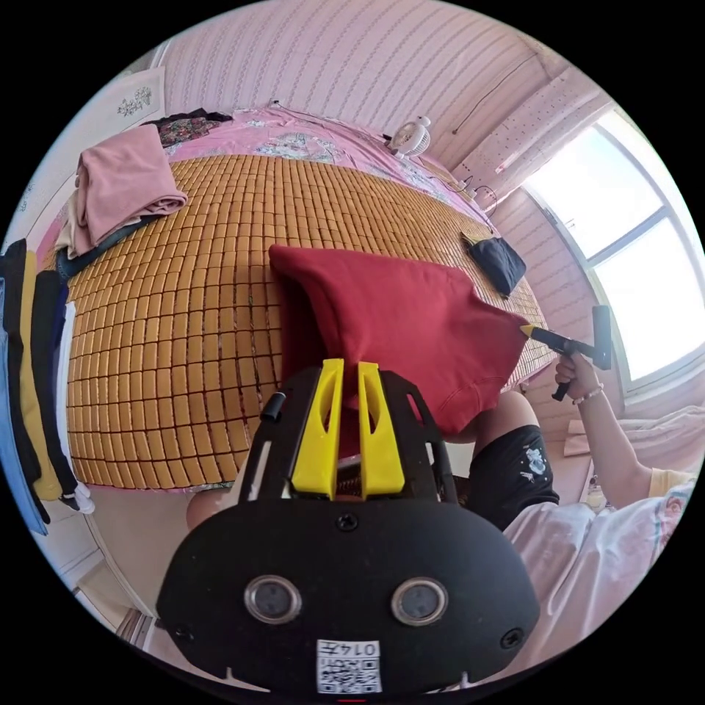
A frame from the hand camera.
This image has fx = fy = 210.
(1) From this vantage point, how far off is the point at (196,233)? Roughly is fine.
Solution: Roughly 27cm
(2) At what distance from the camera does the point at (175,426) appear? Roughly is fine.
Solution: Roughly 19cm
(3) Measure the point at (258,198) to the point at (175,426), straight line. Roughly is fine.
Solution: Roughly 46cm
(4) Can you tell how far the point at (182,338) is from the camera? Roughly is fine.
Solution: Roughly 22cm
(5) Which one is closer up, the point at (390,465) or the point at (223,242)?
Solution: The point at (390,465)
